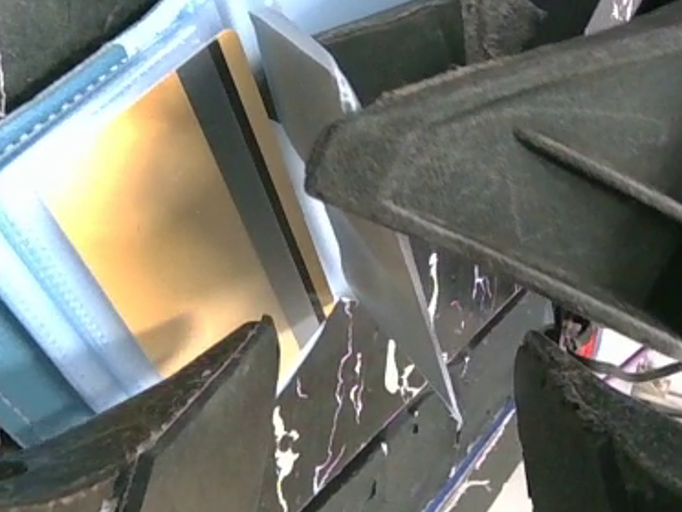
more distant of the spot at pixel (x=536, y=318) / the spot at pixel (x=217, y=505): spot at pixel (x=536, y=318)
camera range to the spot at pixel (x=48, y=83) (millimetres): 133
lens-to-spot at pixel (x=48, y=32) distance (millimetres): 131
depth at the spot at pixel (x=24, y=483) (millimetres): 72
the spot at pixel (x=48, y=32) ↔ the spot at pixel (x=48, y=83) distance (millimetres): 9
